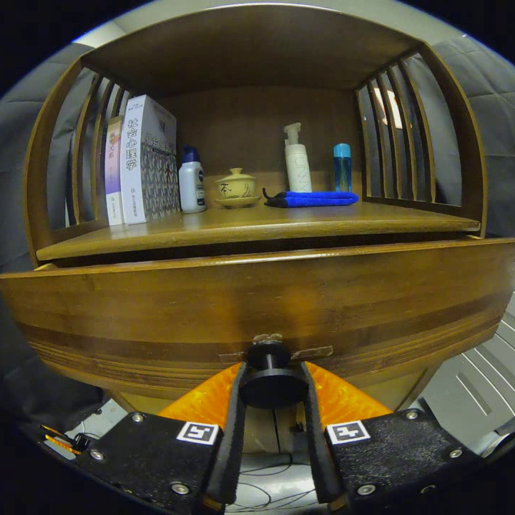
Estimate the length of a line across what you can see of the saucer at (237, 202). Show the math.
True size ~ 7.0 cm
Edges: (218, 203), (258, 200)
Size in pixels = sqrt((258 - 218)**2 + (203 - 200)**2) = 40 px
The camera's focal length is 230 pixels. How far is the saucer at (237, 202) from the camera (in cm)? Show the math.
Depth = focal length * true size / size in pixels = 230 * 7.0 / 40 = 40.2 cm
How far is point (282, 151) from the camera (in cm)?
46.5
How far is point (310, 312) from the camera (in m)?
0.134
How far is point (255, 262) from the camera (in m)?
0.123
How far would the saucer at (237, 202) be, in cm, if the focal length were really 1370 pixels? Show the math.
Depth = focal length * true size / size in pixels = 1370 * 7.0 / 40 = 239.8 cm
